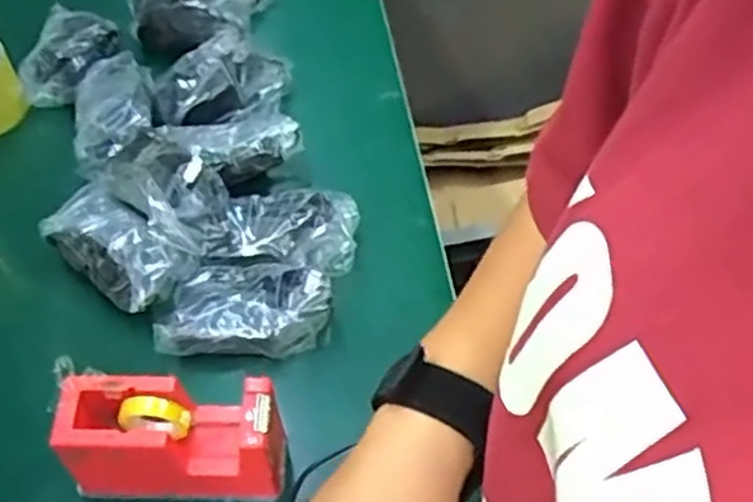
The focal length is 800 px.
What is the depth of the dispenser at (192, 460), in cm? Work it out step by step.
Edge pixels: (48, 435), (285, 440)
Physical span ~ 15.0 cm
Apparent span = sqrt((285 - 48)**2 + (440 - 435)**2) = 237 px
Depth = focal length * physical span / apparent span = 800 * 15.0 / 237 = 50.6 cm
